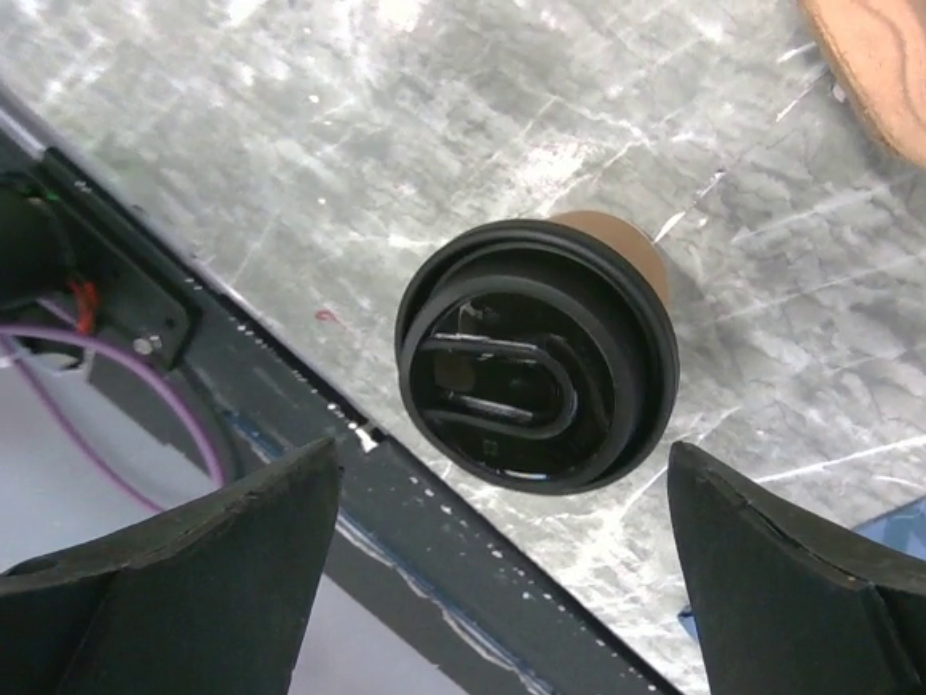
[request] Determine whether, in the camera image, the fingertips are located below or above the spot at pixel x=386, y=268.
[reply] Below.
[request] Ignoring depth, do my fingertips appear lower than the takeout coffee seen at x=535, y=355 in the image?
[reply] Yes.
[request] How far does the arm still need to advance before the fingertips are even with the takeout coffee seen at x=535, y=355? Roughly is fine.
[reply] 3 cm.
